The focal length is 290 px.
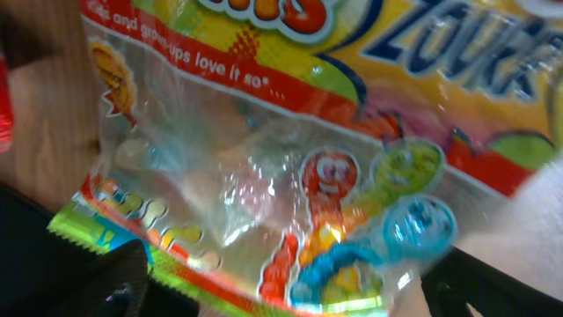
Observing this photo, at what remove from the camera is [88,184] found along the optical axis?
10.8 cm

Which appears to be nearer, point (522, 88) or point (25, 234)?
point (522, 88)

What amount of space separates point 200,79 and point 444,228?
0.249 feet

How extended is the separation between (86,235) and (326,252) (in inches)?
3.78

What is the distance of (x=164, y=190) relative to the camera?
9.9cm

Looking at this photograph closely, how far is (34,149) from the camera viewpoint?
160 millimetres

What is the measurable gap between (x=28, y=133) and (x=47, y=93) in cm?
4.0

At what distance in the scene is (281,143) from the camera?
0.078 metres

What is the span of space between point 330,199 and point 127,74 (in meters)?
0.072

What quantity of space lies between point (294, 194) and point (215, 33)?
0.165 feet

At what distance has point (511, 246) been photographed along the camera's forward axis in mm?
93

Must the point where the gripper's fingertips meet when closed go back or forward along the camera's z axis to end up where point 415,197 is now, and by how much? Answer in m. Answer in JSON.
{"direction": "back", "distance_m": 0.018}

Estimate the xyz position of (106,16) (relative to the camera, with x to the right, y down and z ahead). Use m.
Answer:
(-0.047, -0.039, 0.078)

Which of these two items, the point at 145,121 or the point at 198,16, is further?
the point at 145,121

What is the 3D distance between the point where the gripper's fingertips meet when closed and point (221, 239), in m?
0.021

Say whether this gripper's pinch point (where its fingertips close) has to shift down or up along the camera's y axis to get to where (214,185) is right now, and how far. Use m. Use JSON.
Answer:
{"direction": "up", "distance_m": 0.026}

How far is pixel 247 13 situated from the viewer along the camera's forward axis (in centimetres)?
5.9

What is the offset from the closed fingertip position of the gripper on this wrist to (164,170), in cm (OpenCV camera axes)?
(-3.9, -3.0, 0.4)

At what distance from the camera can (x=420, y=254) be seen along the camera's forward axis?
82mm

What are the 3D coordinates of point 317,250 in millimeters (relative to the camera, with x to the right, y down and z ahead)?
(12, 30, 91)

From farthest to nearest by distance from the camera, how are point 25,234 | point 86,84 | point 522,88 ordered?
point 25,234 > point 86,84 > point 522,88

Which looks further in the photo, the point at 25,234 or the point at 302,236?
the point at 25,234

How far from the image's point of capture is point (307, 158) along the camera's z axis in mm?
80

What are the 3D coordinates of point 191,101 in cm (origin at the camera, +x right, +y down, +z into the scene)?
(-2.4, -1.5, 7.8)

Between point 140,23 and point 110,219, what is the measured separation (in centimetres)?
7.2

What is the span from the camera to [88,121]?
132 mm

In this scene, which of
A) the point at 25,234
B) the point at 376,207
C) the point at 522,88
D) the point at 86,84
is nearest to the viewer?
the point at 522,88
